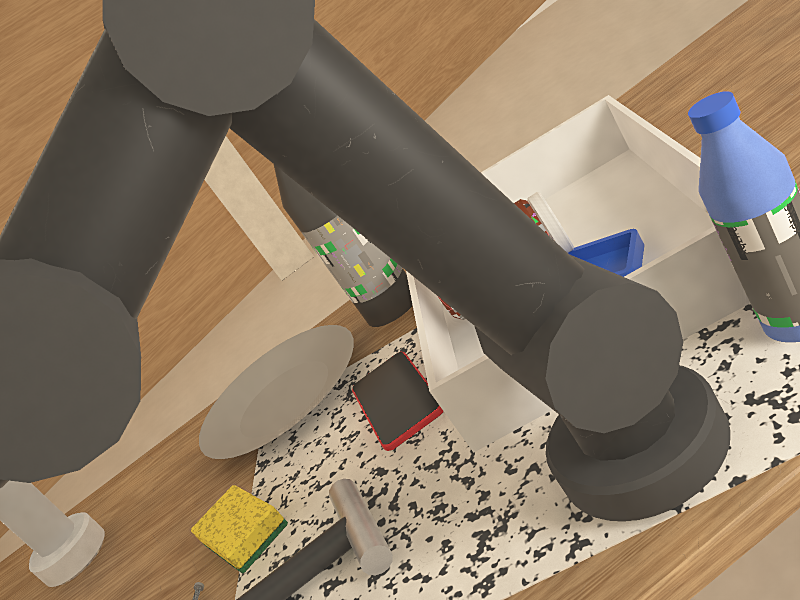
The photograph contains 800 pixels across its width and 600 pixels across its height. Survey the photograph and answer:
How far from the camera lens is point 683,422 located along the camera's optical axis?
54.8cm

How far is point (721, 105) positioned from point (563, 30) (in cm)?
451.4

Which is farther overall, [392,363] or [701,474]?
[392,363]

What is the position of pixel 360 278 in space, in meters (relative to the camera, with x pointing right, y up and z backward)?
(-0.047, 0.026, -0.974)

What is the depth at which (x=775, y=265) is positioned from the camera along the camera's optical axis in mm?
567

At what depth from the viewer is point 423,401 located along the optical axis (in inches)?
31.51

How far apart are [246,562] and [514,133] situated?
10.807 ft

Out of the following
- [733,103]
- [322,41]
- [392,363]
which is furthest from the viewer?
[392,363]

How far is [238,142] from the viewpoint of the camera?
4.09 metres

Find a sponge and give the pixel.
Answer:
(239, 528)

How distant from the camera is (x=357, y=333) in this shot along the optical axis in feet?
3.38

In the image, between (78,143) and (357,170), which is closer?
(78,143)

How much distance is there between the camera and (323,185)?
44.3 centimetres

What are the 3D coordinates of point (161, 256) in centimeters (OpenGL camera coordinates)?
(-11.9, 2.2, -40.9)

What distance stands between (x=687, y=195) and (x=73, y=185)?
2.115 ft

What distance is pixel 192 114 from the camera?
0.39 meters

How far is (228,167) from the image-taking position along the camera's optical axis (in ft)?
12.29

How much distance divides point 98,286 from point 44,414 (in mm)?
62

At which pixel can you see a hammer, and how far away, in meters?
(330,547), 0.679 meters
